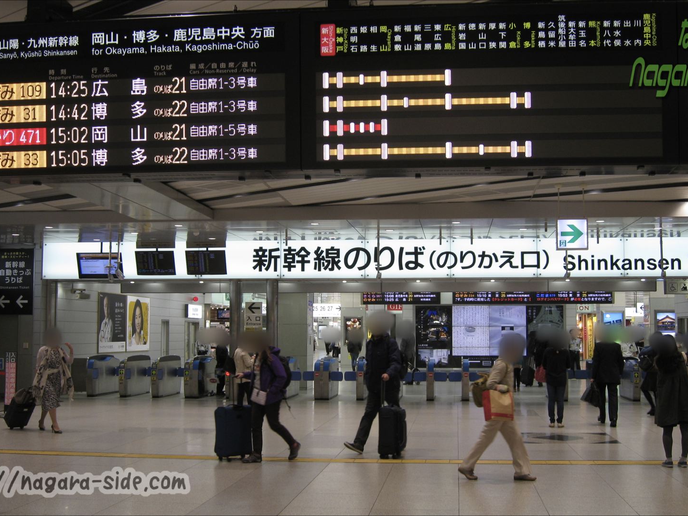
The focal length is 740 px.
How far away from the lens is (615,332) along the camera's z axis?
38.7 ft

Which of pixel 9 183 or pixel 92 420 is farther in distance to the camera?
pixel 92 420

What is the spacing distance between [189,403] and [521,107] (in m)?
12.4

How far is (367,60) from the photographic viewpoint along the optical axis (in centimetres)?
505

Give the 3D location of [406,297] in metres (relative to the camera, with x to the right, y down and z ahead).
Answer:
(1.41, 0.89, 16.79)

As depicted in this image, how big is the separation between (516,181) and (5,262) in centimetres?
1245

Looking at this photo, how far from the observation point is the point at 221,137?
16.5 feet

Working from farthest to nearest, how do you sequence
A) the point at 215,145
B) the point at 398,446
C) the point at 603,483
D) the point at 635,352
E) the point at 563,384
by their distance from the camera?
the point at 635,352, the point at 563,384, the point at 398,446, the point at 603,483, the point at 215,145

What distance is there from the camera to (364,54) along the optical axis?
16.6ft

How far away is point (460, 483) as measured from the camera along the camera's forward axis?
7.05 metres

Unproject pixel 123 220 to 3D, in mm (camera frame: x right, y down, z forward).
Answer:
(-3603, -619, 12183)

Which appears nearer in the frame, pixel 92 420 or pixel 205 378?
pixel 92 420

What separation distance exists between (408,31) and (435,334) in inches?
583

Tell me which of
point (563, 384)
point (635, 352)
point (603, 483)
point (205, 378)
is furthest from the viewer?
point (635, 352)

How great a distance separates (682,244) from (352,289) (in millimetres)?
6908

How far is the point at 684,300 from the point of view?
18.6 meters

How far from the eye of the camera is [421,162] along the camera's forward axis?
195 inches

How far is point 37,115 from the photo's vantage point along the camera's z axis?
5.24 metres

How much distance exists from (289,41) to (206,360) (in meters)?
13.1

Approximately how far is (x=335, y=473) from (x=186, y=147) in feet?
13.0

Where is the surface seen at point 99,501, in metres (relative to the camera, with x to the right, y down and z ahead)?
(-2.10, 2.09, 6.42)

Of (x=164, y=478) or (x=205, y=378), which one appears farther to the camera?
(x=205, y=378)

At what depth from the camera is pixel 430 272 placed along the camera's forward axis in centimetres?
1554
